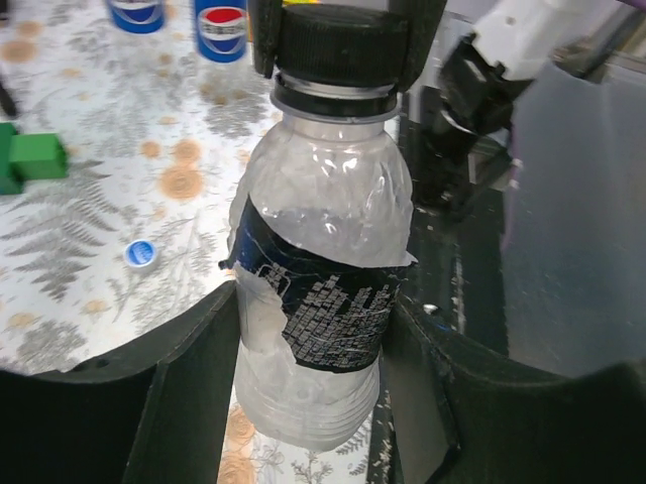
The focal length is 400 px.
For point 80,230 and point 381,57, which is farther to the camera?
point 80,230

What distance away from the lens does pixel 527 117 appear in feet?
1.94

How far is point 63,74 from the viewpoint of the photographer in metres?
0.46

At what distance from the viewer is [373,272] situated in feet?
0.34

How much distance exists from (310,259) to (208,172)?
14.49 inches

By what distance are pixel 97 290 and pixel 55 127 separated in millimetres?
201

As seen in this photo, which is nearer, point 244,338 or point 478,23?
point 244,338

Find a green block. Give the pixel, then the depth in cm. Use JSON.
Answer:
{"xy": [30, 156], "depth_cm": 37.3}

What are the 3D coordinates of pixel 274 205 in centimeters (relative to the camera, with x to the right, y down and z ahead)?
(-1.0, -1.0, 10.0)

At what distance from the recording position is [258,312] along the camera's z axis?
12.0 cm

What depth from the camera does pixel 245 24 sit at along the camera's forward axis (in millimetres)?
404

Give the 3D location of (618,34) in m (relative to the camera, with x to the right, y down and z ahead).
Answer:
(0.465, -0.324, 0.601)

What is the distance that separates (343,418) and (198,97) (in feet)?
1.47

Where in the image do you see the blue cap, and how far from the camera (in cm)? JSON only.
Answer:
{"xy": [139, 253], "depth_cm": 37.0}

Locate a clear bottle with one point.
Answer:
[323, 202]

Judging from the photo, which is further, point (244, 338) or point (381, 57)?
point (244, 338)

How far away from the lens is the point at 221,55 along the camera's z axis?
1.379 ft

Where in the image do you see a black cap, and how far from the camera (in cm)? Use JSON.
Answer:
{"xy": [338, 45], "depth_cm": 7.9}

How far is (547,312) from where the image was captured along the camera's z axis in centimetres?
44.7

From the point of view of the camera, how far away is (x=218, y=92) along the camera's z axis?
492 millimetres

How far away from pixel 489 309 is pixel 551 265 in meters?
0.12
